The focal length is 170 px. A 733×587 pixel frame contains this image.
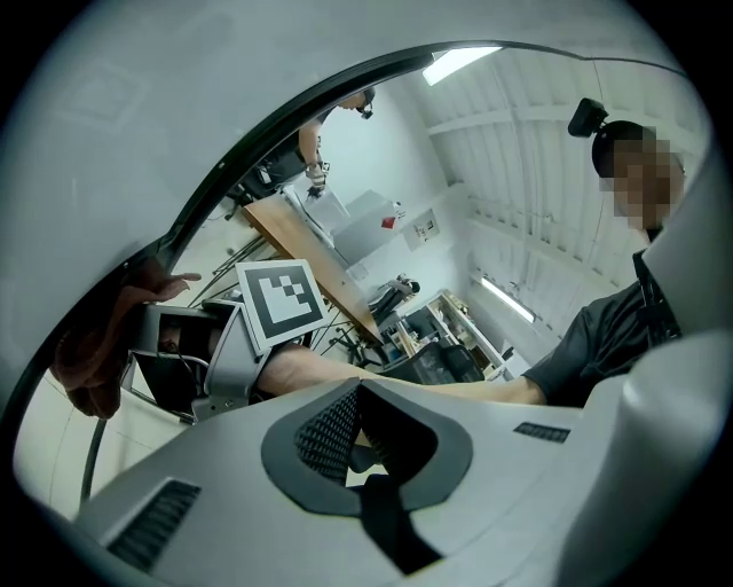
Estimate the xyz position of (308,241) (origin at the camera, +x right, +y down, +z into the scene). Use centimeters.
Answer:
(-29.9, -26.0, 90.3)

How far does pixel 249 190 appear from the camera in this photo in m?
1.428

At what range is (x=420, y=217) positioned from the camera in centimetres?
246.3

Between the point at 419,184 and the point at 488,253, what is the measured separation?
1943 mm

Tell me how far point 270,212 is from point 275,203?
163mm

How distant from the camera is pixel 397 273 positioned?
298.9cm

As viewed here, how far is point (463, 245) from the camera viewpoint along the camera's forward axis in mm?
3137

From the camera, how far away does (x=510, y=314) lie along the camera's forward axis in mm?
3023

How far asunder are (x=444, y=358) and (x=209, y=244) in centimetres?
199.6

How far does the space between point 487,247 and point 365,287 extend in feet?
8.021

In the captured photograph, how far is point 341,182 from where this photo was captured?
2052mm

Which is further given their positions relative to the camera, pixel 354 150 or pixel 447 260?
pixel 447 260

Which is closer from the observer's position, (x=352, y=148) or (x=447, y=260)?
(x=352, y=148)

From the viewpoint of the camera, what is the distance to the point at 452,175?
236.7cm

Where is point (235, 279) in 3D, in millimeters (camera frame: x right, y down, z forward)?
(-1081, -81, 1265)

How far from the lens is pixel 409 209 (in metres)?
2.499
